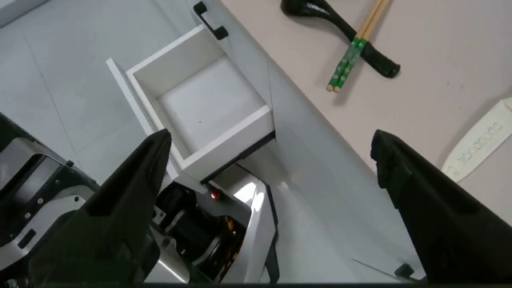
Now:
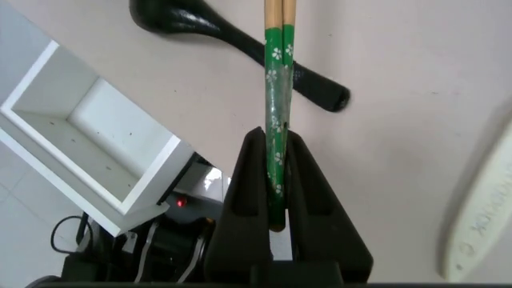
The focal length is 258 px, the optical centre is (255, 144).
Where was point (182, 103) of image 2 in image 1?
[291, 53]
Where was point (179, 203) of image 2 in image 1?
[212, 196]
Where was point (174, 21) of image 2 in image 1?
[303, 9]
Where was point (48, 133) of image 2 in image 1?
[148, 98]
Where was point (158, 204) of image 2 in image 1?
[201, 182]
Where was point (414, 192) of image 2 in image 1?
[423, 133]
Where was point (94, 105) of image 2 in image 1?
[181, 94]
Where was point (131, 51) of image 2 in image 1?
[270, 22]
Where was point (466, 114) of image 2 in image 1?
[466, 98]
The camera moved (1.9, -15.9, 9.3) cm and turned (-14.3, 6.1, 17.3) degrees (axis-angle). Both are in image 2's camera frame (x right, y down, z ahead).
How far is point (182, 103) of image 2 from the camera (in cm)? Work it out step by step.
Same point in image 1: (291, 53)
Lens distortion: small
Corrected for the turn = (291, 53) rotated by (14.3, -6.1, -17.3) degrees = (224, -30)
Disparity in y = -30 − 103 = -133 px
Pixels from centre = -30 − 144 = -174 px
Depth = (focal length × move down − pixels from centre × move ahead) ÷ disparity = (258 × (-15.9) − (-174) × 9.3) ÷ (-133) = (-4102.2 − (-1618.2)) ÷ (-133) = -2484 ÷ (-133) = 18.7 cm
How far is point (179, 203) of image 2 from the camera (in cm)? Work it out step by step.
Same point in image 1: (212, 196)
Lens distortion: small
Corrected for the turn = (212, 196) rotated by (14.3, -6.1, -17.3) degrees = (193, 147)
Disparity in y = 147 − 203 = -56 px
Pixels from centre = 147 − 144 = 3 px
Depth = (focal length × move down − pixels from centre × move ahead) ÷ disparity = (258 × (-15.9) − 3 × 9.3) ÷ (-56) = (-4102.2 − 27.9) ÷ (-56) = -4130.1 ÷ (-56) = 73.8 cm
